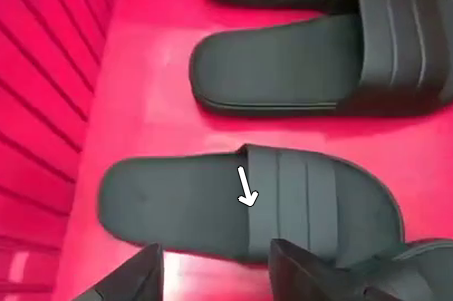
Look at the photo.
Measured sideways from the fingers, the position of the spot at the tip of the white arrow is 33 millimetres to the right.
